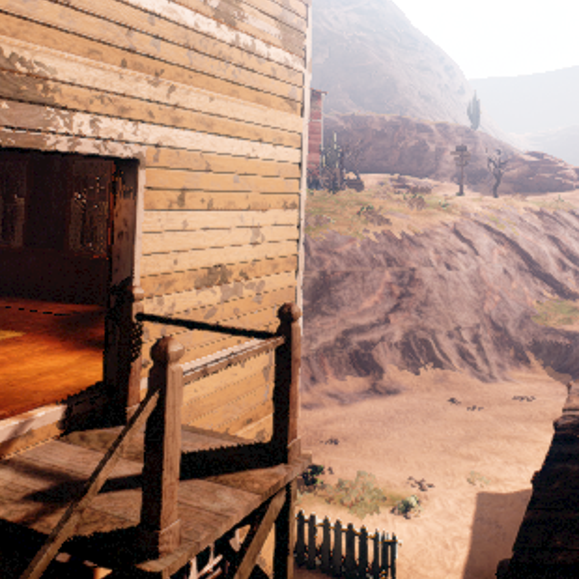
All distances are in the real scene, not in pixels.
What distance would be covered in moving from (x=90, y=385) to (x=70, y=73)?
302cm

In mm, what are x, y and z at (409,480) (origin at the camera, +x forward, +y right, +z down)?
(15416, 3027, 4509)

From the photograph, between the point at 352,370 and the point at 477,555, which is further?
the point at 352,370

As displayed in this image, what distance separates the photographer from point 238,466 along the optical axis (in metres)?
4.95

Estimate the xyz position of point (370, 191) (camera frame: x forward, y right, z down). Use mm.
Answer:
(36051, 5043, -6059)

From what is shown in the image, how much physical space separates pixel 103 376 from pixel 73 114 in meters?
2.45

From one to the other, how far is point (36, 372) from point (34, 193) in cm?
544

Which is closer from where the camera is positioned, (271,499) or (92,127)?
(271,499)

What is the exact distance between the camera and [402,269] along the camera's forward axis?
2598 centimetres

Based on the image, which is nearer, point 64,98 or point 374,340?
point 64,98

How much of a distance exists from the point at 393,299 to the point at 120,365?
2020cm

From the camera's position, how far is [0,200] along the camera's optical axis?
11.7 m

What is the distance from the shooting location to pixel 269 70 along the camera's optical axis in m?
7.46

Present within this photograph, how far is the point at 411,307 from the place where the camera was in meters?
25.2

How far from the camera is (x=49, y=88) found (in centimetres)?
498

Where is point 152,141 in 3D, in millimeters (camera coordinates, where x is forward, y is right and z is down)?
(5975, -1329, -1486)

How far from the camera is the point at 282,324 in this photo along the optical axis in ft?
16.0

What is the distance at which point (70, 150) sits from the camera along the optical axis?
5.10m

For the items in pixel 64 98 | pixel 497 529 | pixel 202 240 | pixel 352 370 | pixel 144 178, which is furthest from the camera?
pixel 352 370

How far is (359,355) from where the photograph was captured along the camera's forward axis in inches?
936

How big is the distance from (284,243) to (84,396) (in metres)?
3.34

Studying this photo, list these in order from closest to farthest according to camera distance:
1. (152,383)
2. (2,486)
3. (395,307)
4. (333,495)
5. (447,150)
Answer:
1. (152,383)
2. (2,486)
3. (333,495)
4. (395,307)
5. (447,150)

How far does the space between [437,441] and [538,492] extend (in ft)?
36.8
